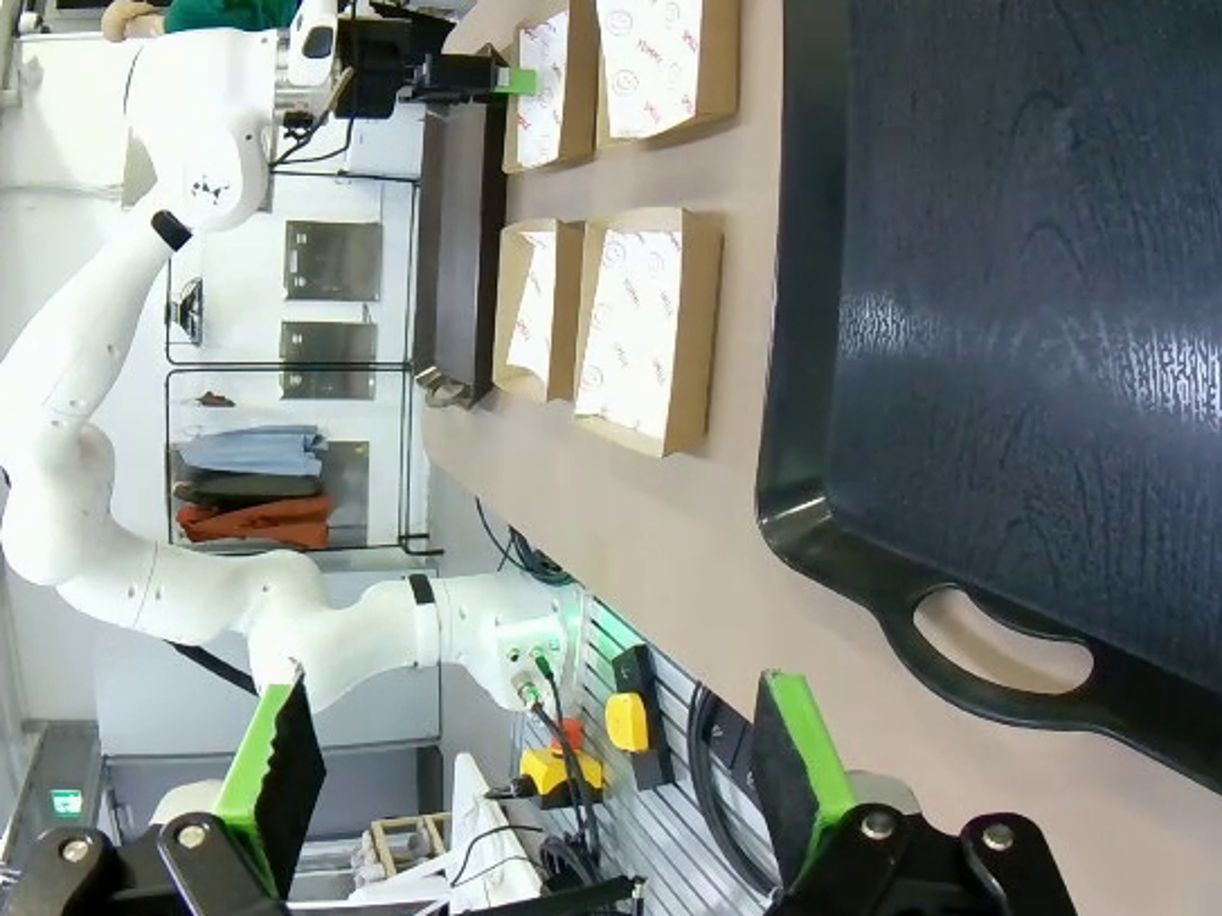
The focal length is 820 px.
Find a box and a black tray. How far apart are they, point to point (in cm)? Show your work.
Box: at (644, 349), depth ≈ 49.2 cm
Black tray: at (1000, 410), depth ≈ 26.6 cm
Offset in the image plane ≈ 11.4 cm
Depth offset = 49.2 − 26.6 = 22.6 cm
Total distance = √(offset in the image plane² + depth offset²) = √(11.4² + 22.6²) = 25.3 cm
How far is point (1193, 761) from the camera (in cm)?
16.4
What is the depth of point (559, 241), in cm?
59.9
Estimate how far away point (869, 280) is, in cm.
32.9
